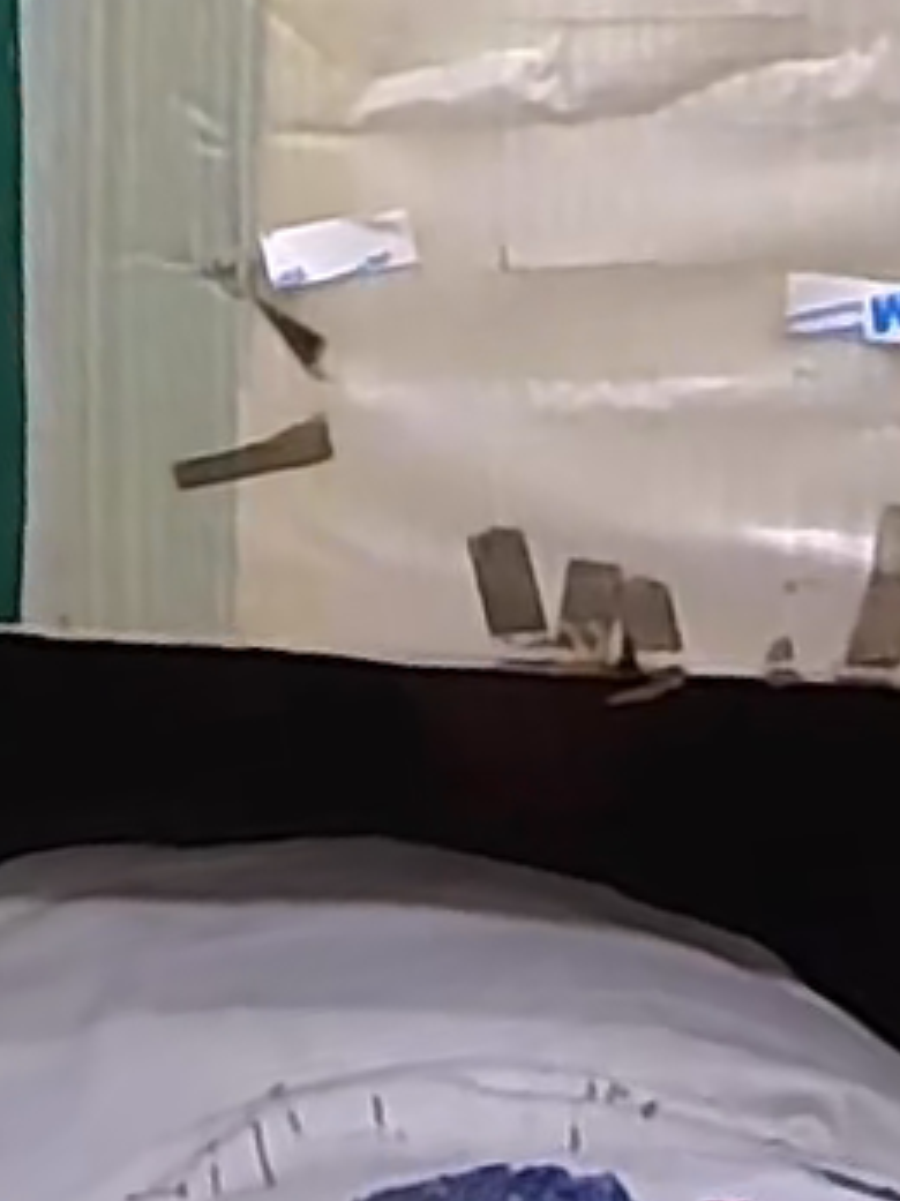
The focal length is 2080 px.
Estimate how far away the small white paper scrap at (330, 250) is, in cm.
37.0
